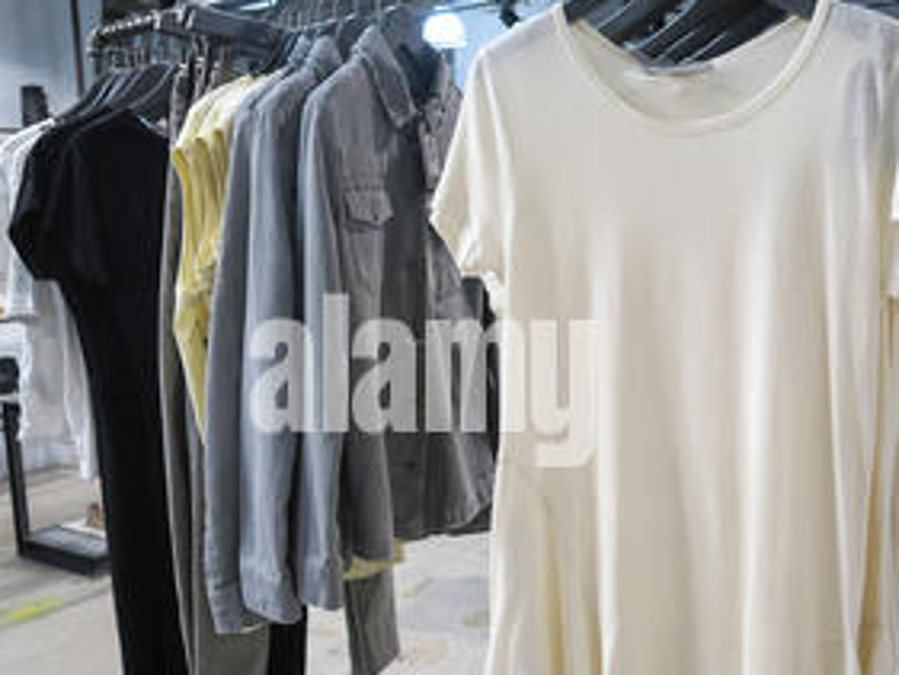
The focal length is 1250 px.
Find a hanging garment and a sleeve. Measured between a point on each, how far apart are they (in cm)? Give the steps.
Hanging garment: at (708, 433), depth ≈ 118.6 cm
Sleeve: at (321, 375), depth ≈ 143.6 cm
Gap in the image plane ≈ 39.3 cm
Depth gap = 143.6 - 118.6 = 25.0 cm
Distance = sqrt(gap in the image plane^2 + depth gap^2) = sqrt(39.3^2 + 25.0^2) = 46.6 cm
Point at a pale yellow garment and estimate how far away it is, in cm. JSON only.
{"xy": [203, 222], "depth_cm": 154.1}
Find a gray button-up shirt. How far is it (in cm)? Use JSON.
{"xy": [238, 372], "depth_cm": 148.6}
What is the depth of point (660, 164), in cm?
117.6
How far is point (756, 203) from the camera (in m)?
1.15
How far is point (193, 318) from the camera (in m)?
1.55
